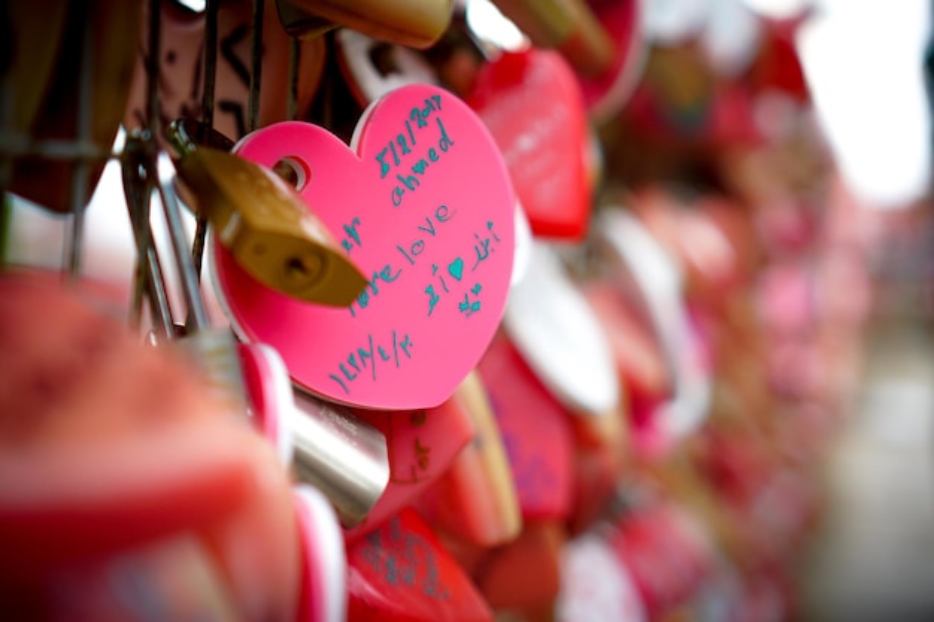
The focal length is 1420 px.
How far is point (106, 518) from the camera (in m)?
0.20
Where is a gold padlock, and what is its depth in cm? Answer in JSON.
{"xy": [269, 227], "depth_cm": 23.9}
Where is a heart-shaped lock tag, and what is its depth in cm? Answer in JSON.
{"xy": [397, 243], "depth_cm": 28.4}
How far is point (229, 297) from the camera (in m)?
0.26
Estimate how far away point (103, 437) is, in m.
0.20
